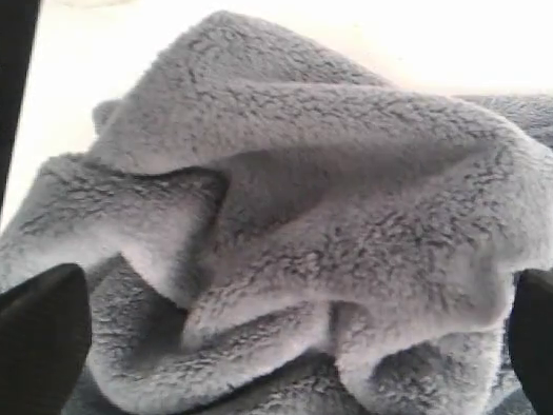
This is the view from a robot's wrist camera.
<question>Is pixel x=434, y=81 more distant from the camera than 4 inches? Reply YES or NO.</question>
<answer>YES</answer>
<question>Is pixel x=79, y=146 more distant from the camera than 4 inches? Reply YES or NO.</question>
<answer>YES</answer>
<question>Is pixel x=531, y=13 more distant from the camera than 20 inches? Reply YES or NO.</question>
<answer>NO</answer>
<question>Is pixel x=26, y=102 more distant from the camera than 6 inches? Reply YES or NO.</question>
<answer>YES</answer>
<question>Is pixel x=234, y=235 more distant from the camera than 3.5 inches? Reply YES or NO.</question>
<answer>YES</answer>
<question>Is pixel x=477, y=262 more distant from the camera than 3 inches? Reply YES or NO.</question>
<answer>YES</answer>
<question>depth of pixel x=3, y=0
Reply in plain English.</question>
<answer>About 9.2 inches.</answer>
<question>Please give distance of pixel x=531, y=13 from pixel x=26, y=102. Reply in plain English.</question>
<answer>The distance is about 8.4 inches.</answer>
